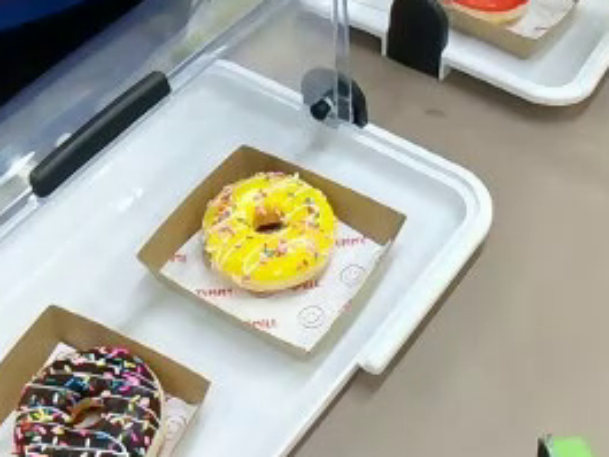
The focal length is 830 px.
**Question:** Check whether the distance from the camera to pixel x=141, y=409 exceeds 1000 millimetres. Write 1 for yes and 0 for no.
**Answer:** 0

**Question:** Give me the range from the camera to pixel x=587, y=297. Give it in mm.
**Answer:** 569 millimetres.

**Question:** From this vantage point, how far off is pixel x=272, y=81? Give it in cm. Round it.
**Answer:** 67 centimetres.

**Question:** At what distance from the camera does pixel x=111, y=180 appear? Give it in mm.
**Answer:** 636 millimetres.

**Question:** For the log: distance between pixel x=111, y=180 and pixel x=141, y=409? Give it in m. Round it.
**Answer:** 0.22 metres.

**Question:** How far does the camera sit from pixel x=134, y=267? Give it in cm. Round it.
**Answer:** 59 centimetres.

